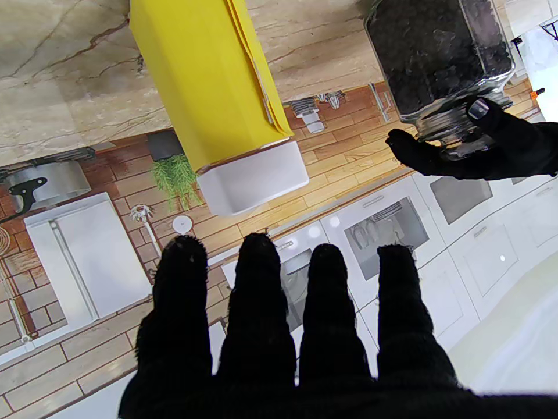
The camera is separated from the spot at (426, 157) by 312 millimetres.
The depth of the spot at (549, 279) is 888 millimetres.
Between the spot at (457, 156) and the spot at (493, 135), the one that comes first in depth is the spot at (493, 135).
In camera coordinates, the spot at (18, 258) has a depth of 489 millimetres.
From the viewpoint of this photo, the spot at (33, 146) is 354 millimetres away.
